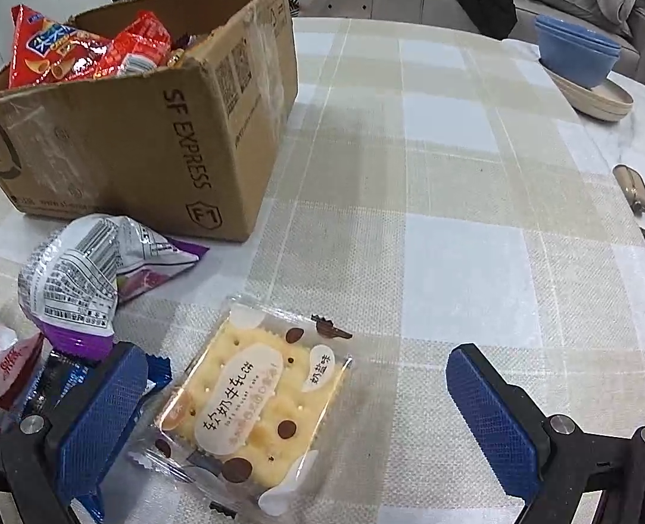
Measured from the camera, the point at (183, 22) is 24.3 centimetres away.
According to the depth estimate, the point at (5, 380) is 11.0 centimetres from the camera.
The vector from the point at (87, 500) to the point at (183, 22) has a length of 33.6 centimetres.
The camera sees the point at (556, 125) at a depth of 29.2 centimetres.
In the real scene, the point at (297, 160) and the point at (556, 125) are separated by 26.4 centimetres, point to point.
